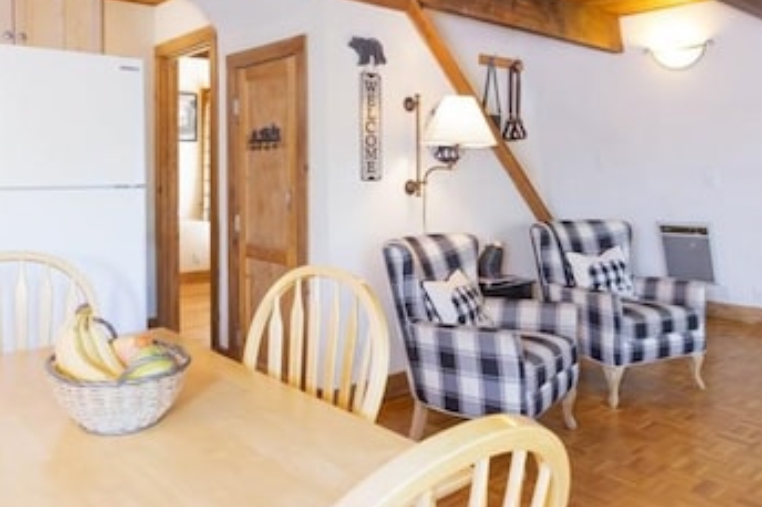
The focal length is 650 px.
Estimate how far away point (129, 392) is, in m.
1.162
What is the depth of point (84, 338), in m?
1.212
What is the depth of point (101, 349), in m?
1.236
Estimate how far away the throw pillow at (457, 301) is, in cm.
291.1
